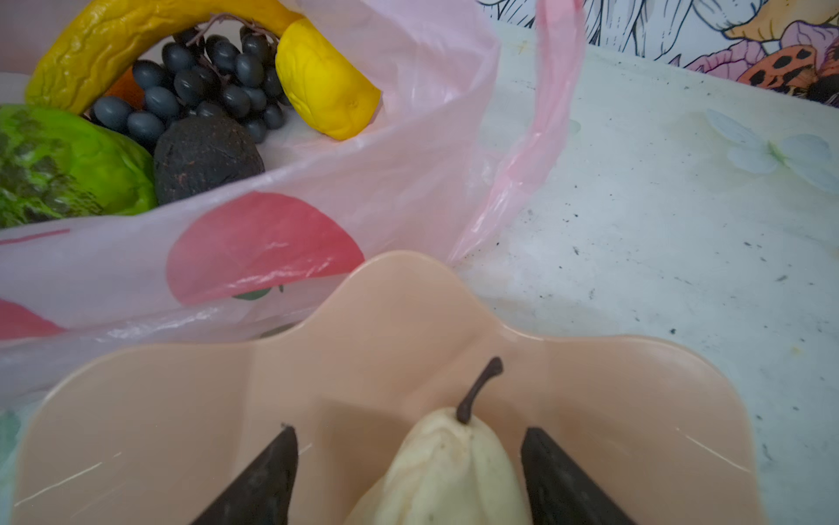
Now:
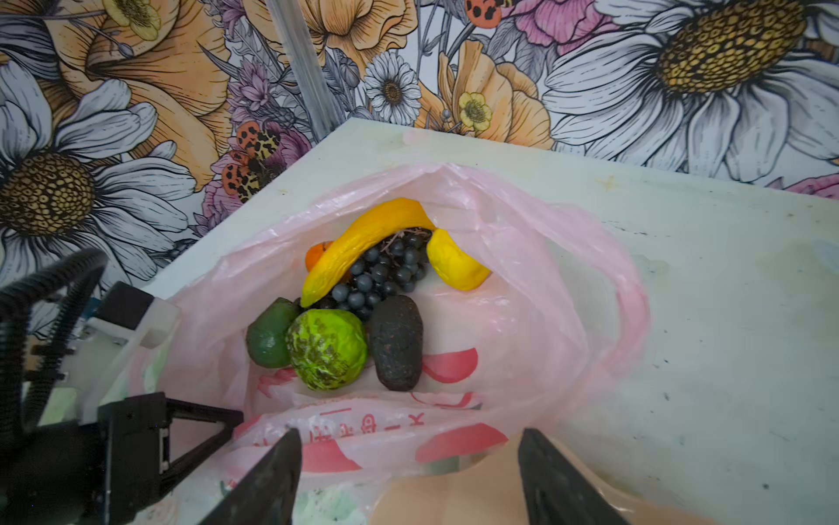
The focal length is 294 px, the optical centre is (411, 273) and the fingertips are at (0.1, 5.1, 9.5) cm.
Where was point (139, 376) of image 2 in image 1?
out of view
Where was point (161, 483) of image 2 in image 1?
out of view
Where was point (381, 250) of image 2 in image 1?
[197, 56]
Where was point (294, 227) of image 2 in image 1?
out of view
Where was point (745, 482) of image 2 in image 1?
[651, 328]
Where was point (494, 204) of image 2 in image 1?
out of view
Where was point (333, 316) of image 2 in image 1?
[68, 118]
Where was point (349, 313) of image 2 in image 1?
[122, 135]
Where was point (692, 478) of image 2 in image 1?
[601, 333]
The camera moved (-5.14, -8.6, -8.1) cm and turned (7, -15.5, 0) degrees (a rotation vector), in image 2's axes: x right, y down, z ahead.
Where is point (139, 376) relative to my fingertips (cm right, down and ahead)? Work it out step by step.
Match in image 1: out of view, so can't triangulate
Depth ≈ 20.5 cm
Right of the camera ≈ -19.0 cm
Down from the camera ≈ 6.6 cm
Offset = (right, down, depth) - fingertips = (-19.0, 6.6, 20.5) - (0.1, 5.1, 9.5) = (-19.1, 1.5, 11.0) cm
Between the fingers? no
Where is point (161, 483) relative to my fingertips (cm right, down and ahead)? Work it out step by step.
Match in image 1: out of view, so can't triangulate
Depth ≈ 18.8 cm
Right of the camera ≈ -16.1 cm
Down from the camera ≈ 12.5 cm
Offset = (right, down, depth) - fingertips = (-16.1, 12.5, 18.8) - (0.1, 5.1, 9.5) = (-16.2, 7.4, 9.3) cm
Between the fingers? no
